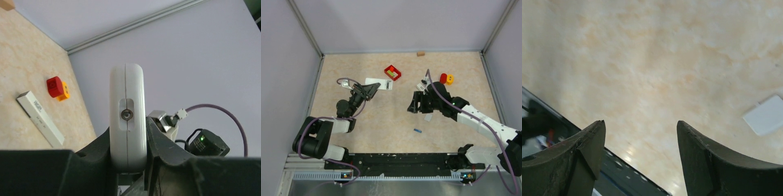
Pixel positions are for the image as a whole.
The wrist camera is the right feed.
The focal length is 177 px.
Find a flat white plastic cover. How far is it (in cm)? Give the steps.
Position in the image: (769, 115)
Endpoints: (758, 102), (778, 128)
Size in the image = √((778 - 758)² + (128 - 102)²) = 33 px
True size ≈ 4.0 cm
Depth = focal length · true size / size in the image = 177 · 4.0 / 33 = 21.5 cm
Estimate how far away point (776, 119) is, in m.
0.220
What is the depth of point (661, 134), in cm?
31.3
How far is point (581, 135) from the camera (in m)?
0.105
